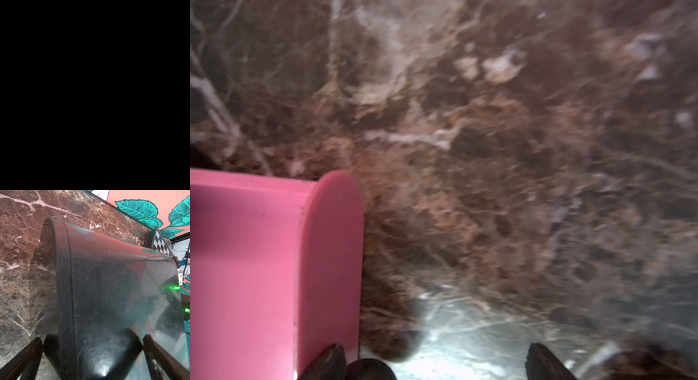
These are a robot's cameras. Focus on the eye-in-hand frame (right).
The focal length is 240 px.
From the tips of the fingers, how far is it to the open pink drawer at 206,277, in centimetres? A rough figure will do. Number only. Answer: 12
